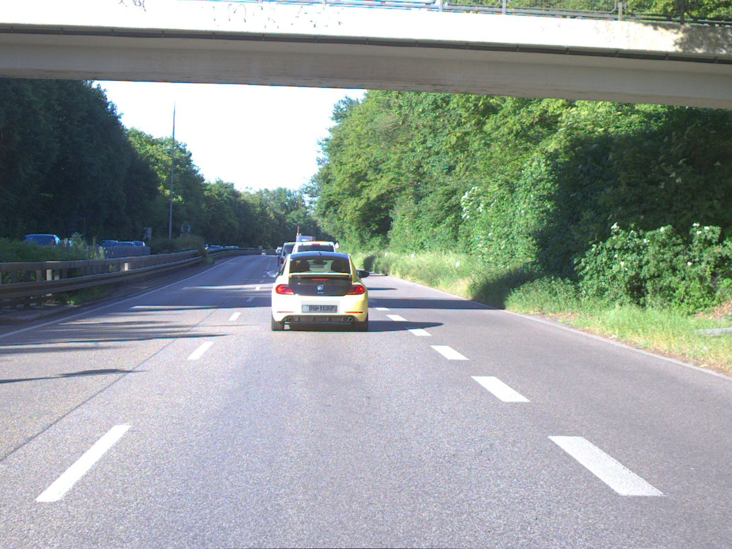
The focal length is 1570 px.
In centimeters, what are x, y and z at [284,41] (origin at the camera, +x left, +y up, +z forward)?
(163, 465, 3141)

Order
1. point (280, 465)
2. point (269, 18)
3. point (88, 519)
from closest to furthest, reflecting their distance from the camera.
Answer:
point (88, 519), point (280, 465), point (269, 18)

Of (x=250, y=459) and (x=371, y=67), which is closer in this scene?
(x=250, y=459)

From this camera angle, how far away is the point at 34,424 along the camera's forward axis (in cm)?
1362

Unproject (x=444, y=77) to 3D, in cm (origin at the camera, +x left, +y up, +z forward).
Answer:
(-164, 409, 3278)

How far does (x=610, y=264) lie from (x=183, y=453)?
27261 millimetres

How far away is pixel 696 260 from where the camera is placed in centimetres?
3733

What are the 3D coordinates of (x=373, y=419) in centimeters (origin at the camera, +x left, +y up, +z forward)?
(-6, -132, 1438)

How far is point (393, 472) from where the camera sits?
11.0 metres

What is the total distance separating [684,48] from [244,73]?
896 cm

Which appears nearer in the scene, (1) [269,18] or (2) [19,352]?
(2) [19,352]

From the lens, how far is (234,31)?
30632mm

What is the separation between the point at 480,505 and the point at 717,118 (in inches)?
1167

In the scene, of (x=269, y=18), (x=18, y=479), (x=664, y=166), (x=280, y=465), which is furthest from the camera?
(x=664, y=166)

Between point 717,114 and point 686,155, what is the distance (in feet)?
5.50

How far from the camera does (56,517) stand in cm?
898

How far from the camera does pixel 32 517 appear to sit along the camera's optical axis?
352 inches

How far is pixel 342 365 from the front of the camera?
2046 centimetres

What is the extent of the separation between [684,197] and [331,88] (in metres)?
8.96

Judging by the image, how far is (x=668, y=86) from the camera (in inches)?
1297

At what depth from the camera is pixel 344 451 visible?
39.6ft

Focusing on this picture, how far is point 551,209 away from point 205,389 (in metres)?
30.2

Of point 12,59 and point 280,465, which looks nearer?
point 280,465
